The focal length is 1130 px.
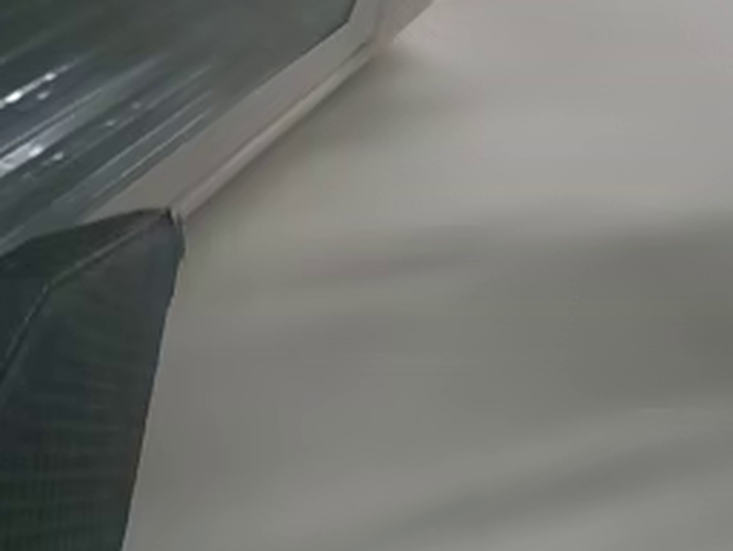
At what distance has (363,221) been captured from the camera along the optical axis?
0.359 m

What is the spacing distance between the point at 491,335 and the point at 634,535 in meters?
0.072

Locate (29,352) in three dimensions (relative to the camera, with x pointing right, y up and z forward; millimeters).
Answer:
(-20, -5, 72)

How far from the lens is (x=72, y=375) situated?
0.079 metres

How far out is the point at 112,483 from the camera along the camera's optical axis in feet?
0.284

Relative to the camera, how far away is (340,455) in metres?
0.298

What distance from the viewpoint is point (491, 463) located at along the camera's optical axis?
30.2cm

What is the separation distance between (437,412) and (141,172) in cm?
10.2

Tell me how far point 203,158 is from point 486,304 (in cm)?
9.7

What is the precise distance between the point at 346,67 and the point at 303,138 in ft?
0.096

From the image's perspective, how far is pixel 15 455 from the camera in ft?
0.230

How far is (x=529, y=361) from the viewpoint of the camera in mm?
328

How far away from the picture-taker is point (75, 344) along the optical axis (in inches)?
3.12

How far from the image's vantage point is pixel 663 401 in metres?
0.323

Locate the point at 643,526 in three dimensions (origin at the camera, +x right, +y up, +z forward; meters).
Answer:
(0.072, -0.065, 0.294)

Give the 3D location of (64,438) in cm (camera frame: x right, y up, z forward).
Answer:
(-2.0, -1.1, 7.7)

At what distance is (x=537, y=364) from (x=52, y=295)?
26.2 centimetres
